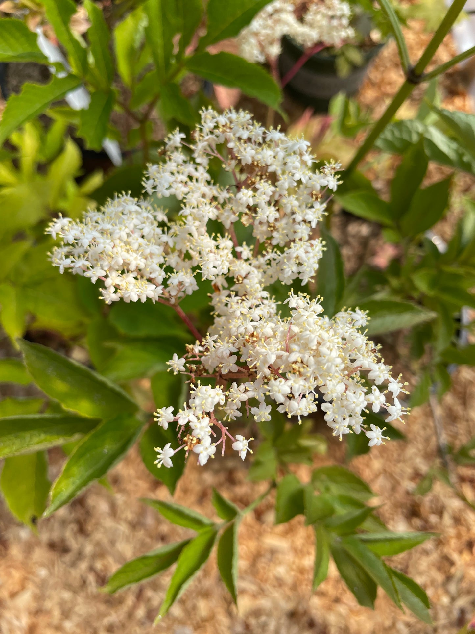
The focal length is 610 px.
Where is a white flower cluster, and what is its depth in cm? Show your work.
Location: (241, 284)
Edge pixels: (167, 139), (339, 436)
Apparent size = √((339 - 167)² + (436 - 139)²) = 343 px
Real size ≈ 11.1 cm
Depth = focal length · real size / apparent size = 610 · 11.1 / 343 = 19.7 cm
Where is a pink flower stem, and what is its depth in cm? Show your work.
Location: (183, 318)
Edge pixels: (159, 297), (202, 340)
Apparent size = √((202 - 159)² + (340 - 297)²) = 61 px
Real size ≈ 2.1 cm
Depth = focal length · real size / apparent size = 610 · 2.1 / 61 = 21.0 cm
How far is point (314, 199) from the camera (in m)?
0.203
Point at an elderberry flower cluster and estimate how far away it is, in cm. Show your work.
Location: (187, 238)
Edge pixels: (55, 266), (339, 166)
Apparent size = √((339 - 55)² + (266 - 166)²) = 301 px
Real size ≈ 10.0 cm
Depth = focal length · real size / apparent size = 610 · 10.0 / 301 = 20.3 cm
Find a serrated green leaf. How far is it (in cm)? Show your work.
Location: (75, 383)
Edge pixels: (20, 348), (134, 411)
Apparent size = √((134 - 20)² + (411 - 348)²) = 130 px
Real size ≈ 4.7 cm
Depth = focal length · real size / apparent size = 610 · 4.7 / 130 = 22.1 cm
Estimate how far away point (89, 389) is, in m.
0.223
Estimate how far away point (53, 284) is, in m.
0.279
